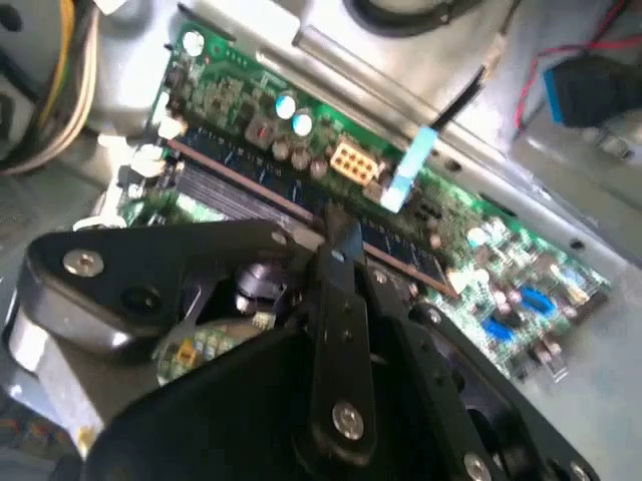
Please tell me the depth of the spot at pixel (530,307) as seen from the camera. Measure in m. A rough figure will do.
0.21 metres.
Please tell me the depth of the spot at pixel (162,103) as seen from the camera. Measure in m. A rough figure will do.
0.16 metres.
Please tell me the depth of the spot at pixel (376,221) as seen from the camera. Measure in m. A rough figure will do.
0.19 metres.
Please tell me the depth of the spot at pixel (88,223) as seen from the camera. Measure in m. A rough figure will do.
0.18 metres.
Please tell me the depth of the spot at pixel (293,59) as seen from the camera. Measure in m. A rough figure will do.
0.17 metres.
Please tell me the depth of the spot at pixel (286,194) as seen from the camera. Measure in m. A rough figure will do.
0.16 metres.
